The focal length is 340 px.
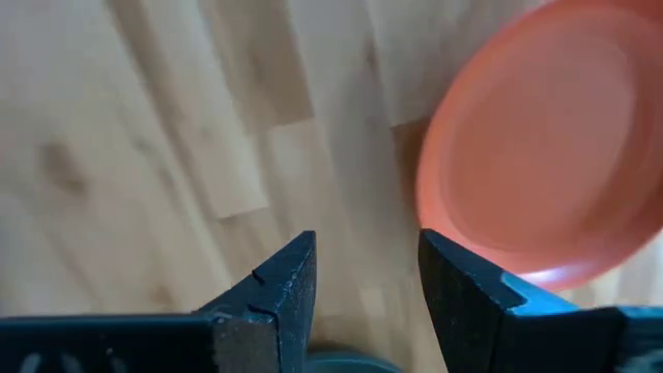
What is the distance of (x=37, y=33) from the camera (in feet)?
0.558

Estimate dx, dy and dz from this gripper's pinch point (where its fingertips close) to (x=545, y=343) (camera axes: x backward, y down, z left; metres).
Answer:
(0.058, 0.005, -0.021)

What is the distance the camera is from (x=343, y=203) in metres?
0.229

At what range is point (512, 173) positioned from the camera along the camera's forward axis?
231 mm

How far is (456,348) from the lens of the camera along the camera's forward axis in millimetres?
79

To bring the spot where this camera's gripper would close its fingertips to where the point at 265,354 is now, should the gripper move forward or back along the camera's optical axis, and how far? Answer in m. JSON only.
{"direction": "back", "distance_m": 0.057}

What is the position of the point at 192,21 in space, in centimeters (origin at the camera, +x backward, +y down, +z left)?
(-17.7, -8.8, 7.7)

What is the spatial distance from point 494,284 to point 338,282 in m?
0.194

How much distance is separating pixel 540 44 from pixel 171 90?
0.213 meters

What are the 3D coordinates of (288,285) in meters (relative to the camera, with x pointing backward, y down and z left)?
(-0.068, 0.020, 0.010)

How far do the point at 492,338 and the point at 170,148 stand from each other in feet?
0.640

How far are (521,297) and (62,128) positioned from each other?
23.5 centimetres

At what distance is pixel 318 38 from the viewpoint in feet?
0.616

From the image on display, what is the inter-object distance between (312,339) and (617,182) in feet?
0.844

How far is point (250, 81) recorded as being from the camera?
0.192 m

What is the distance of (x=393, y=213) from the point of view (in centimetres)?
23.7

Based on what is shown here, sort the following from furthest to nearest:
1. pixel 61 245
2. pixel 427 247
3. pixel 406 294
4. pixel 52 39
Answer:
pixel 406 294
pixel 61 245
pixel 52 39
pixel 427 247

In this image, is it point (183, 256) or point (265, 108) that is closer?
point (265, 108)

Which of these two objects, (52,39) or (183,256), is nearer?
(52,39)

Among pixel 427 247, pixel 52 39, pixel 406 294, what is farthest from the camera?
pixel 406 294

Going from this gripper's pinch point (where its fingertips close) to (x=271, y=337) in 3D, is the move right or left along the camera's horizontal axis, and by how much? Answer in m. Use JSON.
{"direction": "left", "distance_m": 0.021}

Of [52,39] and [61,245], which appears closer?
[52,39]

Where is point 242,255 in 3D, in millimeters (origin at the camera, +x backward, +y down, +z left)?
(-235, 48, 66)

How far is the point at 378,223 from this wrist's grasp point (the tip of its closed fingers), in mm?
131

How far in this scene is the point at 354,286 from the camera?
0.258 m

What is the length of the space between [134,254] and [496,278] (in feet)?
0.753

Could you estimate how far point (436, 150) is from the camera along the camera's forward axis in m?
0.203
